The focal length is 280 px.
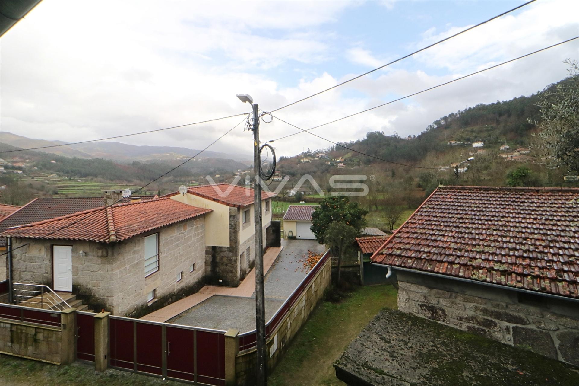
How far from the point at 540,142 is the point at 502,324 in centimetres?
979

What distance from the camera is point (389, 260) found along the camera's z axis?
5.47m

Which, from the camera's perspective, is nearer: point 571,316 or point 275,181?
point 571,316

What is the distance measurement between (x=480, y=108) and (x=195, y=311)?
65799mm

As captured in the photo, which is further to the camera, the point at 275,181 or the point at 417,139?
the point at 417,139

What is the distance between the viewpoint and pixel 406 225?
21.5ft

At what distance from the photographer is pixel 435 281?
5086mm

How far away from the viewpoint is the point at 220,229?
14328 millimetres

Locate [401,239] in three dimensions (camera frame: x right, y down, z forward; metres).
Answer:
(2.41, 1.00, 6.07)

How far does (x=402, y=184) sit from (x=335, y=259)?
14431 mm

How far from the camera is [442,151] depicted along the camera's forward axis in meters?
37.6

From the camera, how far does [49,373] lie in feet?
21.8

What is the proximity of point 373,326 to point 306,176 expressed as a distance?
3515 cm

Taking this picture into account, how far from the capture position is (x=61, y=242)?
29.8ft

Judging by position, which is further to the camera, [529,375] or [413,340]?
[413,340]

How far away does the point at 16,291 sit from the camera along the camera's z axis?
9.52 metres

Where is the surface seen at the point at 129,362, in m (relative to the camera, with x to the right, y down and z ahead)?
(-3.84, 4.06, 6.80)

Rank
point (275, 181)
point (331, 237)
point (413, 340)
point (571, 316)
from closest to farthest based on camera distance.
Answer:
point (413, 340) → point (571, 316) → point (331, 237) → point (275, 181)

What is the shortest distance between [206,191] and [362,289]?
31.7 feet

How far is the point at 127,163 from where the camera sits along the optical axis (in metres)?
44.1

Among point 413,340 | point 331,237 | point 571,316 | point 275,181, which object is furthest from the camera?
point 275,181

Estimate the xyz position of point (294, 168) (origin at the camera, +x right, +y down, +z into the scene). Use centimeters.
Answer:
(77, -350, 4097)

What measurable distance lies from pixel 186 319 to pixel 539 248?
35.0ft
